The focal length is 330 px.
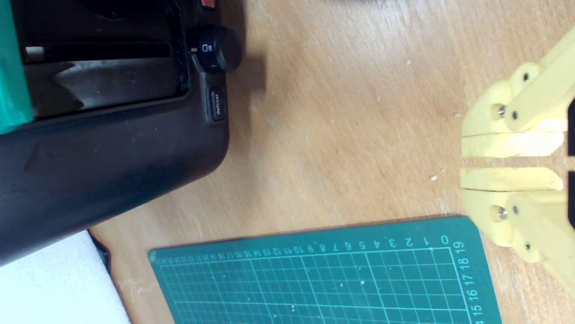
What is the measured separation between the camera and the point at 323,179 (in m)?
0.321

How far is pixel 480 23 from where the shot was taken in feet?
0.743

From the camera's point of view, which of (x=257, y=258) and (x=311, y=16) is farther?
(x=257, y=258)

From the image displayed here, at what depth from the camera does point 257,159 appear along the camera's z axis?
1.170 ft

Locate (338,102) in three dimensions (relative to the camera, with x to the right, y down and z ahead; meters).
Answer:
(0.054, -0.059, 0.292)

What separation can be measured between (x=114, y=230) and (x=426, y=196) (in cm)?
48.3

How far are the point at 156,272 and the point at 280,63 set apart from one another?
37.7cm

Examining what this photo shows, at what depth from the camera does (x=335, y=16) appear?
0.902 feet

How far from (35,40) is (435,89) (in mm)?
255

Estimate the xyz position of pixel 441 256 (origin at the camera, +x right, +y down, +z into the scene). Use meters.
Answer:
(0.137, 0.072, 0.280)

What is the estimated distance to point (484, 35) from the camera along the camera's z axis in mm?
227

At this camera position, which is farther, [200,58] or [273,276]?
[273,276]

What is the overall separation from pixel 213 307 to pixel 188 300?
0.154 ft

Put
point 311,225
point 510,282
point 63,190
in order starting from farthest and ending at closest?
1. point 311,225
2. point 510,282
3. point 63,190

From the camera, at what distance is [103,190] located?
0.214 metres

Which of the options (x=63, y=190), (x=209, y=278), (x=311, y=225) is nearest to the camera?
(x=63, y=190)

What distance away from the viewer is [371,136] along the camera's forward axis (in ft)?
0.936

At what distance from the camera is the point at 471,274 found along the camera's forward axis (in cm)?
27.2

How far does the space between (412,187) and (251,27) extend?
0.206 meters

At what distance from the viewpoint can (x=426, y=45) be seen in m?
0.247

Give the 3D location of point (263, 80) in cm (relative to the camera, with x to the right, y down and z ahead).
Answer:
(-1.3, -8.7, 32.6)

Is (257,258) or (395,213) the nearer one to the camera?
(395,213)

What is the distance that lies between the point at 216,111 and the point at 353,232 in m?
0.169
